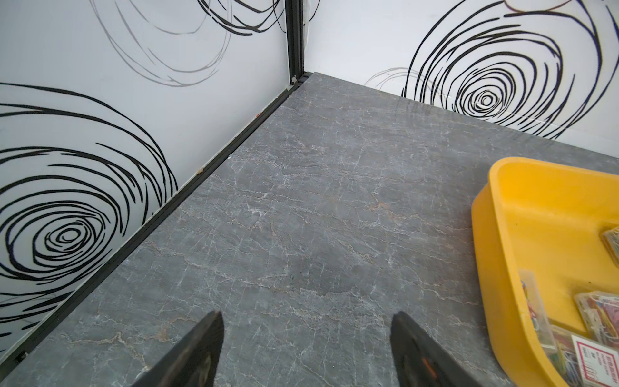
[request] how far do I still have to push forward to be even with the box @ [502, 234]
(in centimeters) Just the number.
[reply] 11.1
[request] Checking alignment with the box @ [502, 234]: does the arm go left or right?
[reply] right
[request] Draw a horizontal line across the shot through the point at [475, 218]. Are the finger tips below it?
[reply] yes
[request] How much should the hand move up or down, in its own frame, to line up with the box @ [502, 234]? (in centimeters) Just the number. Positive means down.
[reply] 4.0
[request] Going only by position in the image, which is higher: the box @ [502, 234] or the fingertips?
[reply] the box @ [502, 234]
